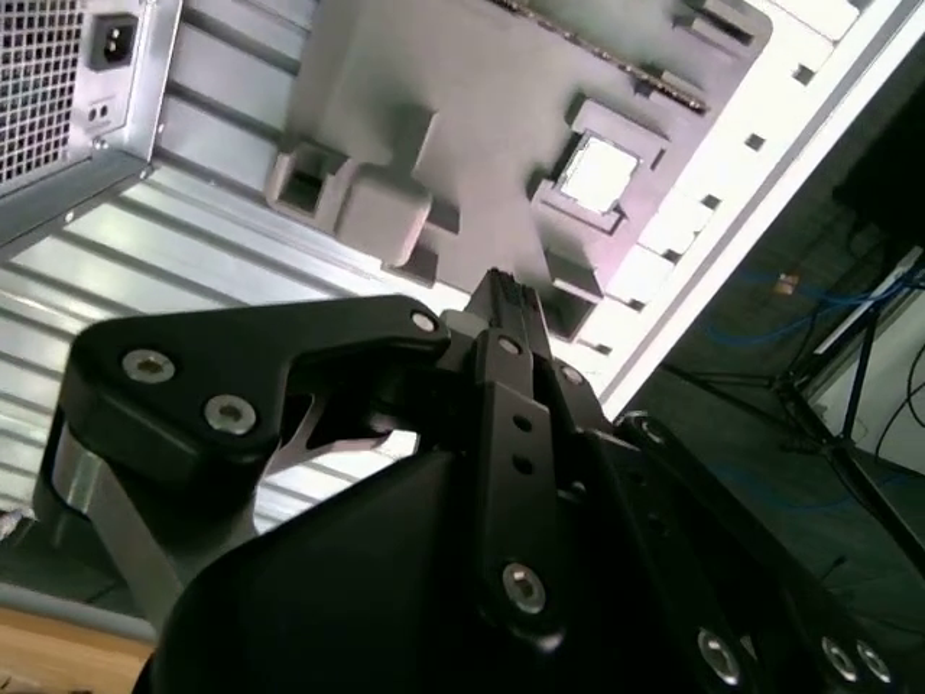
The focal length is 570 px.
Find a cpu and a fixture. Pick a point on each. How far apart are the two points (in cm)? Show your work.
Cpu: pixel (599, 171), depth ≈ 31.9 cm
Fixture: pixel (479, 86), depth ≈ 30.9 cm
Gap in the image plane ≈ 8.0 cm
Depth gap = 31.9 - 30.9 = 1.0 cm
Distance = √(gap in the image plane² + depth gap²) = √(8.0² + 1.0²) = 8.1 cm
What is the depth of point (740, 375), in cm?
145.3
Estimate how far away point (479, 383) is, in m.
0.106
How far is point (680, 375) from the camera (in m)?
1.334
